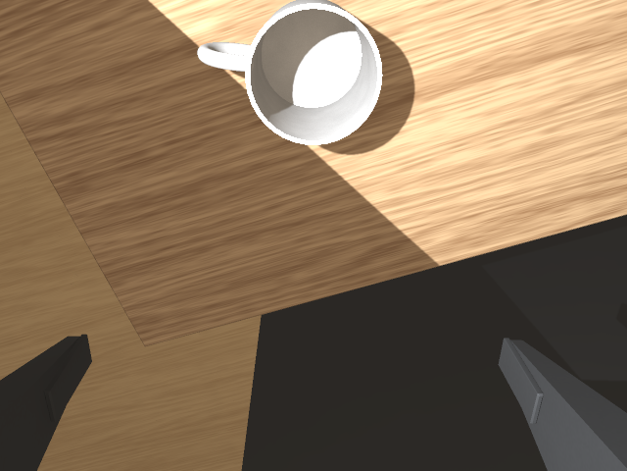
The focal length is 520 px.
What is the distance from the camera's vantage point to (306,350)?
915mm

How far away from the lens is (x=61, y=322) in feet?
4.477

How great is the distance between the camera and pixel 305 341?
36.93 inches

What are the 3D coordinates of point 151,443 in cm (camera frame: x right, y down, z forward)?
(-48.4, 61.8, 156.0)

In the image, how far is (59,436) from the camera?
5.057ft

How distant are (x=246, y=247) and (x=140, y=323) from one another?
13.9 cm

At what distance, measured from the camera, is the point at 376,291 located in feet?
3.304

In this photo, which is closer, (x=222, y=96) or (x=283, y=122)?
(x=283, y=122)

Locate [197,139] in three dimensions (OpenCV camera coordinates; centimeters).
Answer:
(-9.8, -8.1, 44.2)

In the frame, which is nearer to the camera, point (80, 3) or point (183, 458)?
point (80, 3)

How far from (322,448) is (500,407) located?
0.797 ft

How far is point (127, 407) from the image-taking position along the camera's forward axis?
1497mm

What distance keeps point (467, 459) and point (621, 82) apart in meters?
0.451

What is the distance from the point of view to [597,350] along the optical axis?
718 mm

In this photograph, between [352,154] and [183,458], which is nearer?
[352,154]

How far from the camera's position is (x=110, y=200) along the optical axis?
1.523ft

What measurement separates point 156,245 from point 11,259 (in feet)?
3.264
